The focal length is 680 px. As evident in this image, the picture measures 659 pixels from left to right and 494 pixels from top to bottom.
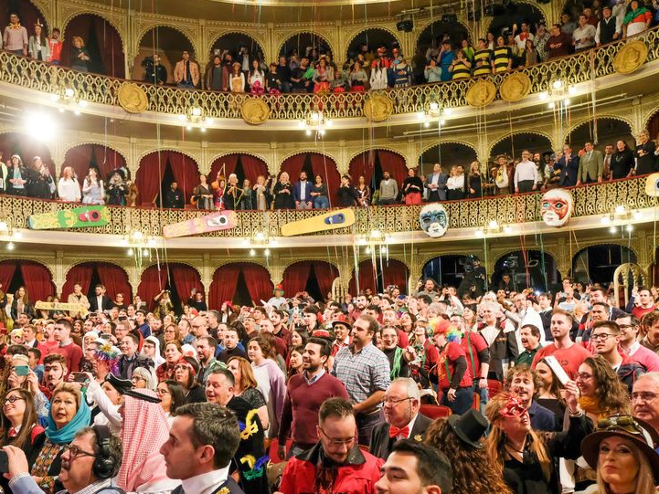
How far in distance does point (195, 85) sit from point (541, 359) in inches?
664

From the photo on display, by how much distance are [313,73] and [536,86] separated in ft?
21.4

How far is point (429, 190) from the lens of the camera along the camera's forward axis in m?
18.8

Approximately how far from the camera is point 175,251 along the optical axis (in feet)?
65.8

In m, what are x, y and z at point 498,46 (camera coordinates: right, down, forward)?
(4.58, -5.45, 18.36)

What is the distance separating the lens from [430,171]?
71.7 ft

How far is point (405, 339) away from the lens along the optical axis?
7990 mm

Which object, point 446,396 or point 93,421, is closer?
point 93,421

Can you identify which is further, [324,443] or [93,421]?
[93,421]

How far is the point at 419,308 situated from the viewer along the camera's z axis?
10932 mm

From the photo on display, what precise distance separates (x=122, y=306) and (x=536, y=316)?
11927mm

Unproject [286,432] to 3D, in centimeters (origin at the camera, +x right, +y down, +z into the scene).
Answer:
(-31, 135, 494)

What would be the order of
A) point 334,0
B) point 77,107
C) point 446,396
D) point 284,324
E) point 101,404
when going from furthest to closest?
1. point 334,0
2. point 77,107
3. point 284,324
4. point 446,396
5. point 101,404

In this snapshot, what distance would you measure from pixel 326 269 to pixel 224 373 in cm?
1653

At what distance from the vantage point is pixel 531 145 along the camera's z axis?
810 inches

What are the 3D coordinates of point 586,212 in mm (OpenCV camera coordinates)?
(6134, -830, 16243)

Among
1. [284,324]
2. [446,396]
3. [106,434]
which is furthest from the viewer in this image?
[284,324]

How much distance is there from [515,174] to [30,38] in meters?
13.1

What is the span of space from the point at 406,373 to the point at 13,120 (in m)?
15.2

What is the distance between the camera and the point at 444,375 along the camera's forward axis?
21.8ft

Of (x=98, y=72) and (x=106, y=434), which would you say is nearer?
(x=106, y=434)

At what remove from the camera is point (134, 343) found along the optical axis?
7108mm

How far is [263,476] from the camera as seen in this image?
4081 millimetres
